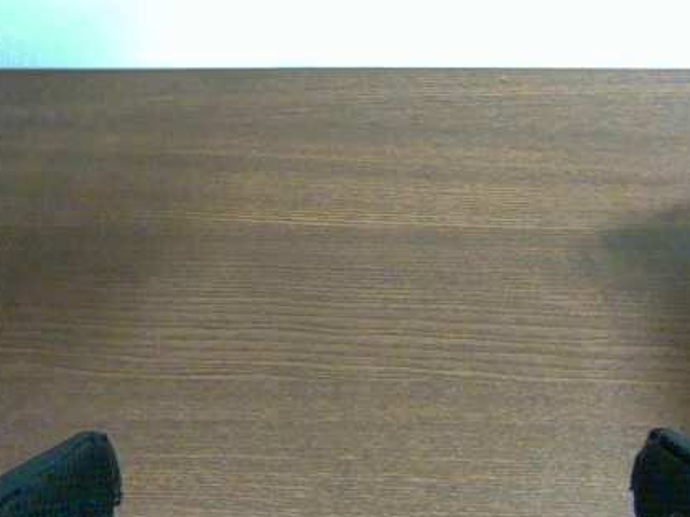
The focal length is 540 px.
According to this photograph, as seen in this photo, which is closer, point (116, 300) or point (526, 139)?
point (116, 300)

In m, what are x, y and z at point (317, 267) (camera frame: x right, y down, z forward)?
(-0.018, 0.006, 0.357)

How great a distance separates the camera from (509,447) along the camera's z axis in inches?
11.50

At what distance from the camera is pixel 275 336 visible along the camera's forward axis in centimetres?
33.7

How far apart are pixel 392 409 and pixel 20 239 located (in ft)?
0.936

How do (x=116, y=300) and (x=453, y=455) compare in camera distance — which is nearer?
(x=453, y=455)

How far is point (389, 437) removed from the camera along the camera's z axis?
30.2 cm

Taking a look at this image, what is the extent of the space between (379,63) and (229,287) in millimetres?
221

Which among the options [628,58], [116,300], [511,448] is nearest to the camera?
[511,448]

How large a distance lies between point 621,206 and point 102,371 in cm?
35.6

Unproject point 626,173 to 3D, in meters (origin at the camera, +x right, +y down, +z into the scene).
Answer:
(0.202, -0.061, 0.369)

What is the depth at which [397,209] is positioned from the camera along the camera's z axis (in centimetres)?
37.3

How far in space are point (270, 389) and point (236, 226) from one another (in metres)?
0.119

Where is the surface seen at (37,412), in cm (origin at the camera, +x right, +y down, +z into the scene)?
(-18.4, 9.2, 33.0)

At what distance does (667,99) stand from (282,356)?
34.7 cm

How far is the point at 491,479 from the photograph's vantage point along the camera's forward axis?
285 mm

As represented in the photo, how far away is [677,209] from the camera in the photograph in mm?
351

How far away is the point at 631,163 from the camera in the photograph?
37.2cm

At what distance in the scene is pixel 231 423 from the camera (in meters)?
0.314

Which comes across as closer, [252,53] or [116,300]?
[116,300]

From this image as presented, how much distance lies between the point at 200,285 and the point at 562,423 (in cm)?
24.1

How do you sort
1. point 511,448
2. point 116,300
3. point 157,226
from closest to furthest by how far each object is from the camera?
1. point 511,448
2. point 116,300
3. point 157,226

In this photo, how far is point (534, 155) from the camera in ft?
1.256
